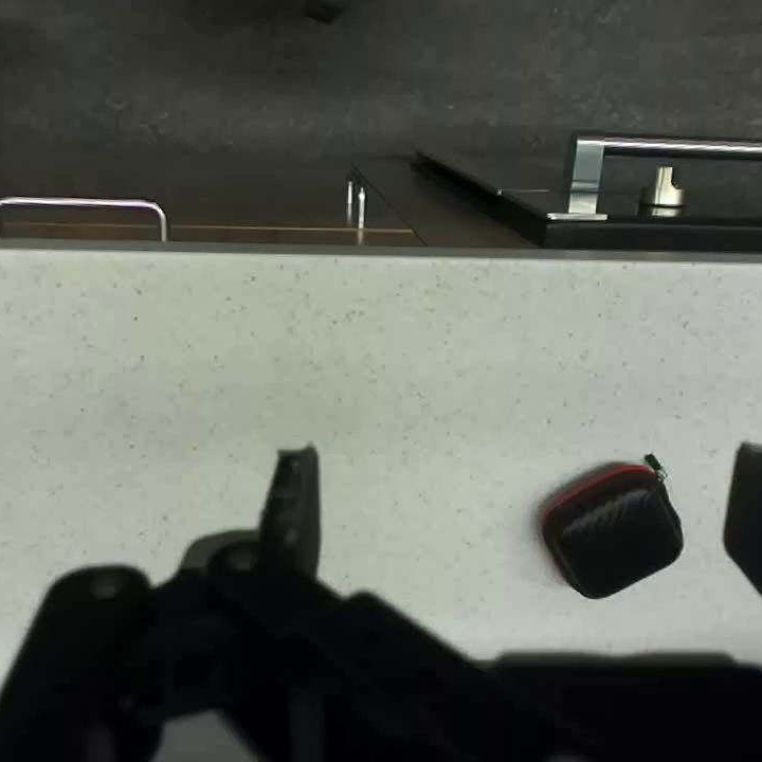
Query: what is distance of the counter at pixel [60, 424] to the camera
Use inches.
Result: From the lens, the counter at pixel [60, 424] is about 16.4 inches away.
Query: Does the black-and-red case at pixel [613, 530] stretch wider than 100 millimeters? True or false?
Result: false
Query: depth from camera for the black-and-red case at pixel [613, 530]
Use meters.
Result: In camera coordinates, the black-and-red case at pixel [613, 530] has a depth of 0.448 meters.
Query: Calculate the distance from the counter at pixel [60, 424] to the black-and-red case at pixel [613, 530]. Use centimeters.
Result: The segment joining the counter at pixel [60, 424] and the black-and-red case at pixel [613, 530] has a length of 31.4 centimeters.
